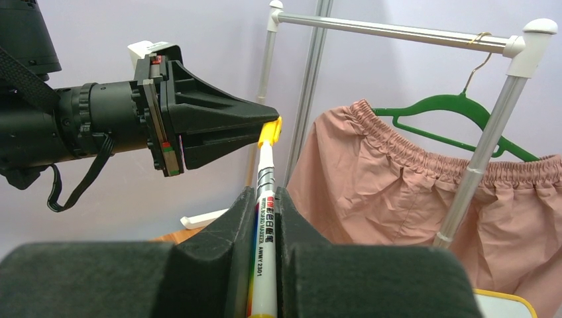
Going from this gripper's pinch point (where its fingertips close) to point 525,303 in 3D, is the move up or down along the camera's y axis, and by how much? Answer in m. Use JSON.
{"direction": "down", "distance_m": 0.159}

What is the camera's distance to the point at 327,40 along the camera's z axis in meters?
0.819

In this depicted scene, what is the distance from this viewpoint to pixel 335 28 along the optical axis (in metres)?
0.533

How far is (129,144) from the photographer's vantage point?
0.730ft

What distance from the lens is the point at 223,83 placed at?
0.715m

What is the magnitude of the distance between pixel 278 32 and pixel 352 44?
0.200 metres

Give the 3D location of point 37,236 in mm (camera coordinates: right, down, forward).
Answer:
(-492, 161, 576)

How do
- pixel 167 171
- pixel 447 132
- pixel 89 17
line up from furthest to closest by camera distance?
pixel 89 17
pixel 447 132
pixel 167 171

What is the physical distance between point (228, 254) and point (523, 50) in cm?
42.4

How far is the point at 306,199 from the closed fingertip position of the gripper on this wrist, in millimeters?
414

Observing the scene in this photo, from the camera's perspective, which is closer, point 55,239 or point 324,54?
point 55,239

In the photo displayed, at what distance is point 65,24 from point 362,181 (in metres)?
0.570

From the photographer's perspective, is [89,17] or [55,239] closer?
[89,17]

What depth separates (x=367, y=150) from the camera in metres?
0.470

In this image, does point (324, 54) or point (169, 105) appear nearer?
point (169, 105)

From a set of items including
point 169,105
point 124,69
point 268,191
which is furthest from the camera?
point 124,69

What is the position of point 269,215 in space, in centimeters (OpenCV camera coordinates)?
(-0.4, 2.3, 11.4)

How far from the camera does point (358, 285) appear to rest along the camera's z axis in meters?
0.032

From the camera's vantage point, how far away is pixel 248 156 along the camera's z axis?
84.6 centimetres

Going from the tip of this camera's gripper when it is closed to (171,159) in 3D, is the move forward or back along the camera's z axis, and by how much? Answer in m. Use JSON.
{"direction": "forward", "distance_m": 0.068}

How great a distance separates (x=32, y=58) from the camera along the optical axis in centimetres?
19.0

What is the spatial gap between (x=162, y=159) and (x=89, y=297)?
199 millimetres

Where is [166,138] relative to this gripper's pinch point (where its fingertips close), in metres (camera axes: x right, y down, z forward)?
(-0.076, -0.033, 0.059)

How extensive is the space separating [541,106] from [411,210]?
1.024ft

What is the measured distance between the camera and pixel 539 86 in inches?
19.55

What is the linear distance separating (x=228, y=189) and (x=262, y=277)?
31.19 inches

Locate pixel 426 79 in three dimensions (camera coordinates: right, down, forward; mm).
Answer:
(337, -176, 643)
